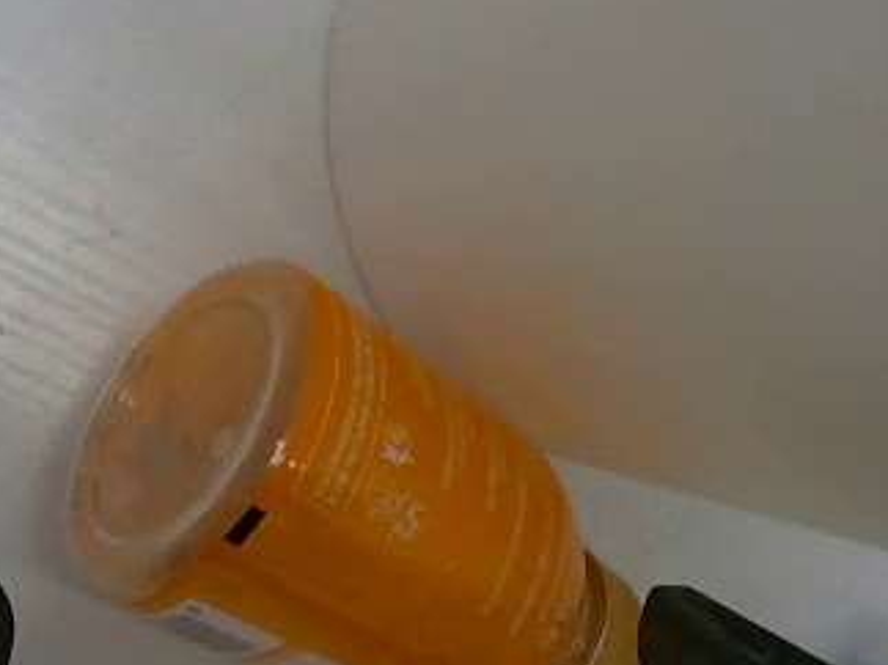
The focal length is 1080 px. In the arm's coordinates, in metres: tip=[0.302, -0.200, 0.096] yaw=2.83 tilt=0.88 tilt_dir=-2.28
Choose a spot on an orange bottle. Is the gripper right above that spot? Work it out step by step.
Orange bottle: pixel (292, 493)
Spot straight below the gripper: (300, 595)
Error right in the picture ≈ -0.003 m
Error up in the picture ≈ 0.016 m
Picture right, in the arm's axes = (cos(yaw), sin(yaw)) = (cos(2.83), sin(2.83)) = (-0.952, 0.307)
Picture up, in the arm's axes = (-sin(yaw), cos(yaw)) = (-0.307, -0.952)
Move = error right × picture right + error up × picture up = -0.003 × (-0.952, 0.307) + 0.016 × (-0.307, -0.952) = (-0.002, -0.016) m
Target = tip + move = (0.302, -0.200) + (-0.002, -0.016) = (0.300, -0.216) m
Distance to move = √((-0.002)² + (-0.016)²) = 0.016 m
Lined up (within 0.02 m)? 0.016 < 0.02, so yes
